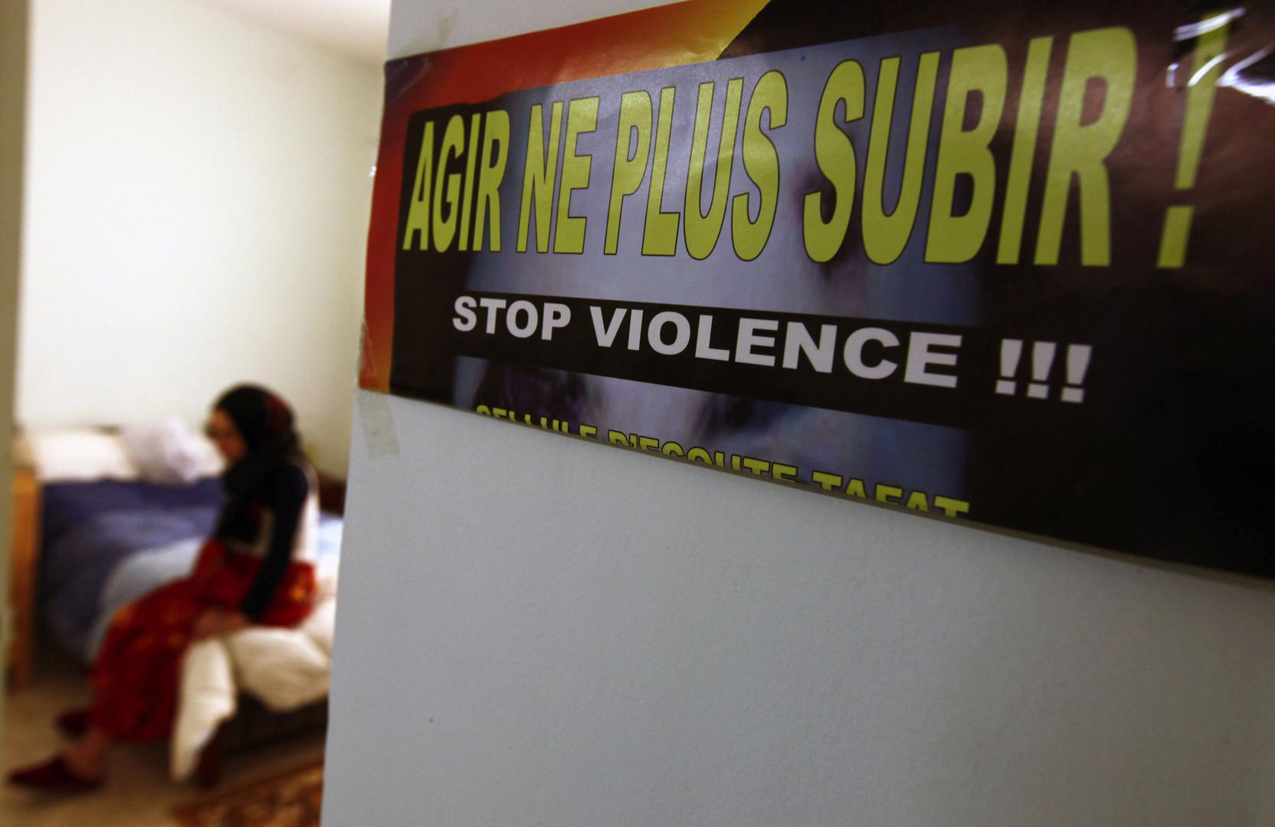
Exceeds 0.2m in width: the red slipper @ 53,777? Write 1 for yes and 0 for no. -> 0
Estimate how far from the lens the seated woman is. I need it in m. -> 2.59
I'm wondering how far the blue blanket @ 109,542 is from the bed @ 148,547. I need it in m. -> 0.14
What's the distance from my viewpoint to the blue blanket? I need it in m. -> 2.95
Depth estimate for the red slipper @ 53,777, please. I need it in m. -> 2.43
Report the longest visible dimension of the red slipper @ 53,777. I need it in m. -> 0.25
